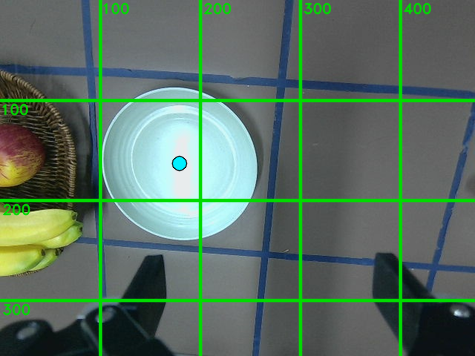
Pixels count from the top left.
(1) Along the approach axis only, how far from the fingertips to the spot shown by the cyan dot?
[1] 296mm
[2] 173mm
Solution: 1
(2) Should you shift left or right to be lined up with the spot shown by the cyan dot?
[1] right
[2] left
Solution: 2
